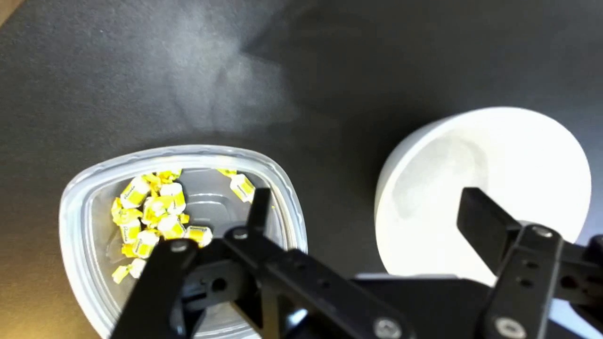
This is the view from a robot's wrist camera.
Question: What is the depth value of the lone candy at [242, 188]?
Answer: I'd estimate 0.315 m.

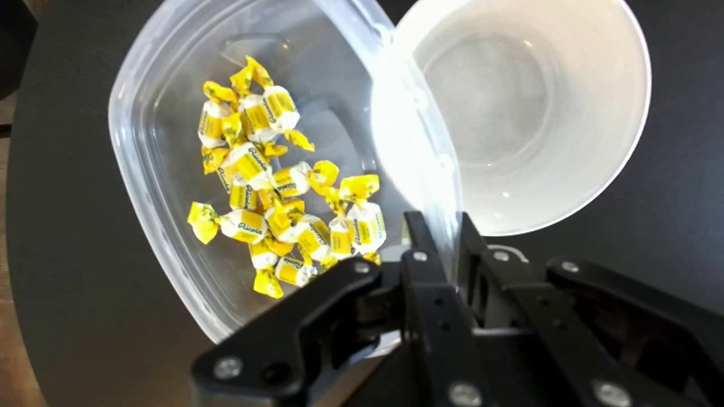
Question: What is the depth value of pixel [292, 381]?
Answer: I'd estimate 0.086 m.

